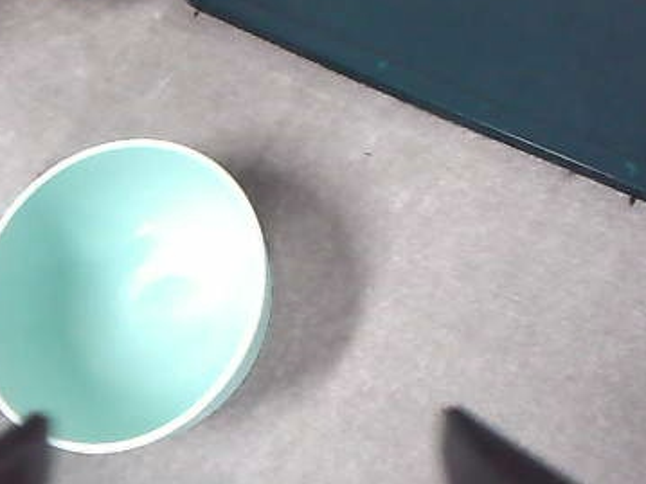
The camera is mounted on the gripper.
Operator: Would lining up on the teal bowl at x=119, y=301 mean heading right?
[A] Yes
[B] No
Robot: B
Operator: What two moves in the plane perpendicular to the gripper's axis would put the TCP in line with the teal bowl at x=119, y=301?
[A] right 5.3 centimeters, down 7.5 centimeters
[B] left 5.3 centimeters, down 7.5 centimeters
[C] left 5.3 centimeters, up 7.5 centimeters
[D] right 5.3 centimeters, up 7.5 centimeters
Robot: B
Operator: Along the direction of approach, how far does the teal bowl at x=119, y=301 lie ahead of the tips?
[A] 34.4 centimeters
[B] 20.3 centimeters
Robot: B
